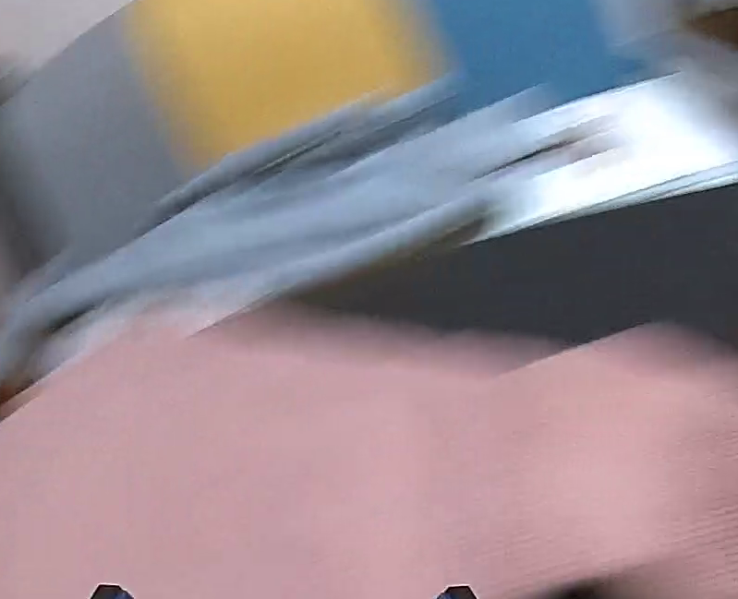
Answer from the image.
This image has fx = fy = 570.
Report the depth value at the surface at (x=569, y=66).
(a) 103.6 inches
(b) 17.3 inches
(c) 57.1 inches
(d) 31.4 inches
(d) 31.4 inches
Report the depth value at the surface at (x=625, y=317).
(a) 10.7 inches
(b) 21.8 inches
(a) 10.7 inches
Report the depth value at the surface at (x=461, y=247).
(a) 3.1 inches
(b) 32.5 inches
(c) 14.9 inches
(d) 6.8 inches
(c) 14.9 inches
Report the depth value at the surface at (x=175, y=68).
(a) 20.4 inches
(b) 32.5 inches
(b) 32.5 inches
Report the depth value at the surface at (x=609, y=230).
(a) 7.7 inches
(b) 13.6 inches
(b) 13.6 inches
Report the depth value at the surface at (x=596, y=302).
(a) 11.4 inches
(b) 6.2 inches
(a) 11.4 inches
